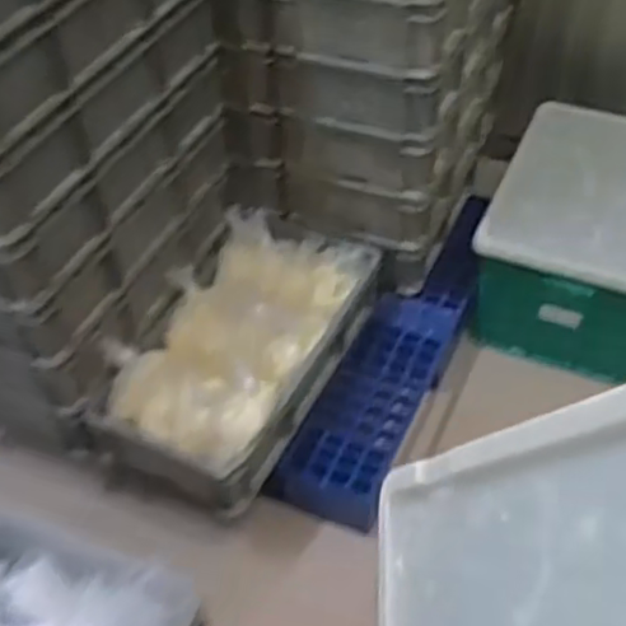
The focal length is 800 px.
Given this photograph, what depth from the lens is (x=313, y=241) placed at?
6.004 feet

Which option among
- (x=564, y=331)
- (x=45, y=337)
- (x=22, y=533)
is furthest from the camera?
(x=564, y=331)

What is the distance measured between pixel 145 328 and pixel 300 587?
633 millimetres

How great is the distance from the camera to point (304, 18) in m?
1.607

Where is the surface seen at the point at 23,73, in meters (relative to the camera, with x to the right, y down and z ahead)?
(-0.418, -0.346, 1.167)

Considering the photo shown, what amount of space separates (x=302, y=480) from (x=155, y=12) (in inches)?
36.42

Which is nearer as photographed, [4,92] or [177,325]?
[4,92]

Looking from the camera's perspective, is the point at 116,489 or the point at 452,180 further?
the point at 452,180

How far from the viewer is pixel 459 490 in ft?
2.147

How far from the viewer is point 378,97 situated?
65.17 inches

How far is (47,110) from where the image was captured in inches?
48.80

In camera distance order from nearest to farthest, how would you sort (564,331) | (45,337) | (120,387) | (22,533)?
(22,533), (45,337), (120,387), (564,331)

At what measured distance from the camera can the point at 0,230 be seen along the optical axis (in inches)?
48.83

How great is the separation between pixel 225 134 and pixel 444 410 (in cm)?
80.3

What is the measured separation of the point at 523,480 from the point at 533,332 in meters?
1.376

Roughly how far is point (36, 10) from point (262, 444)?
834 mm

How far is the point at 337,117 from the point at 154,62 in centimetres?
42.5

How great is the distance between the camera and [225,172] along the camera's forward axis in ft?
6.289

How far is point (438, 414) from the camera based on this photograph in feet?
5.882

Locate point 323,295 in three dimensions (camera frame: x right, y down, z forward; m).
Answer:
(0.023, -0.037, 1.747)

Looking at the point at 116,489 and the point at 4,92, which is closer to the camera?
the point at 4,92

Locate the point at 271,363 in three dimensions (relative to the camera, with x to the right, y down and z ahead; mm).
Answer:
(-82, 99, 1581)

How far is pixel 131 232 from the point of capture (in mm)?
1568
